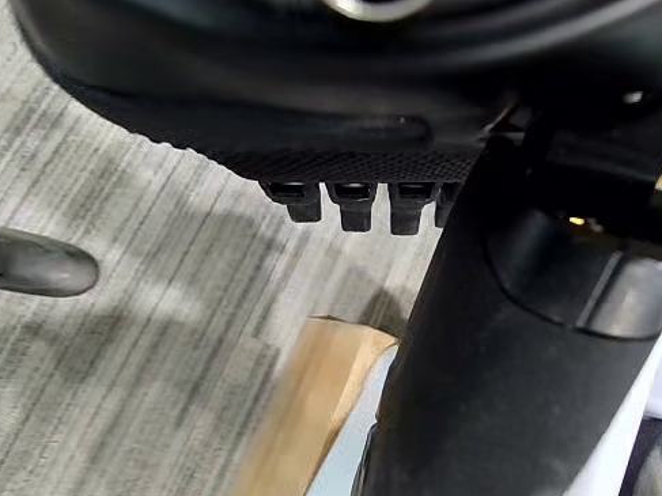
Could you estimate how far the spot at (123, 91) is from the camera? Report lengths in millimeters. -> 69 millimetres
Of the spot at (653, 443) and the spot at (133, 345), is the latter farther from the camera? -> Yes
If you measured straight from the spot at (123, 91) to the spot at (27, 470) with a ruler, what would you get? Report lengths in millimeters. -> 590 millimetres
Need to know how much deeper the spot at (27, 470) is than the spot at (379, 84). Report lengths in millimeters. -> 440 millimetres
What's the depth to the spot at (71, 362)? Report lengths in millimeters. -> 519 millimetres
